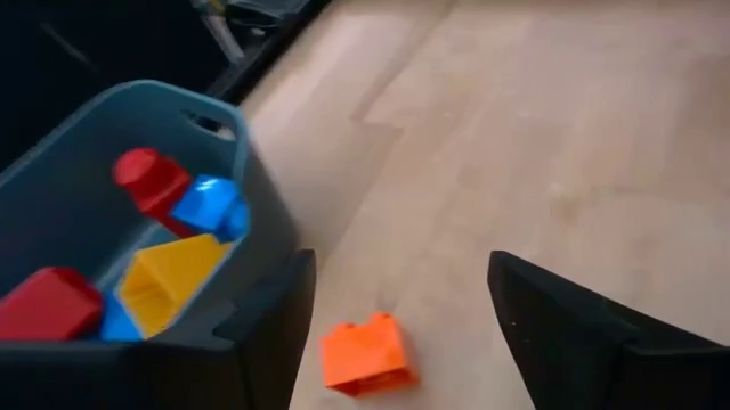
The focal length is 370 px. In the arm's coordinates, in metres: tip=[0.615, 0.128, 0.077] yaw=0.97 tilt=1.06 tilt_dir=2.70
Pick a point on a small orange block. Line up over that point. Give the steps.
Small orange block: pixel (363, 353)
Spot straight below the gripper: (436, 348)
Offset right in the picture: about -0.027 m
Offset up in the picture: about -0.006 m
Picture right, in the arm's axes = (cos(yaw), sin(yaw)) = (cos(0.97), sin(0.97)) = (0.565, 0.825)
Picture up, in the arm's axes = (-sin(yaw), cos(yaw)) = (-0.825, 0.565)
Move = offset right * picture right + offset up * picture up = -0.027 * (0.565, 0.825) + (-0.006) * (-0.825, 0.565) = (-0.010, -0.026) m
Target = tip + move = (0.615, 0.128) + (-0.010, -0.026) = (0.605, 0.102) m
Length of the move = sqrt((-0.010)^2 + (-0.026)^2) = 0.028 m
Lined up before moving (within 0.02 m)? 0.028 >= 0.02, so no
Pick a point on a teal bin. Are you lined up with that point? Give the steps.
Teal bin: pixel (138, 229)
Spot straight below the gripper: (436, 348)
Offset right in the picture: about -0.191 m
Offset up in the picture: about 0.095 m
Picture right, in the arm's axes = (cos(yaw), sin(yaw)) = (cos(0.97), sin(0.97)) = (0.565, 0.825)
Picture up, in the arm's axes = (-sin(yaw), cos(yaw)) = (-0.825, 0.565)
Move = offset right * picture right + offset up * picture up = -0.191 * (0.565, 0.825) + 0.095 * (-0.825, 0.565) = (-0.186, -0.104) m
Target = tip + move = (0.615, 0.128) + (-0.186, -0.104) = (0.429, 0.024) m
Length of the move = sqrt((-0.186)^2 + (-0.104)^2) = 0.213 m
Lined up (within 0.02 m)? 0.213 >= 0.02, so no
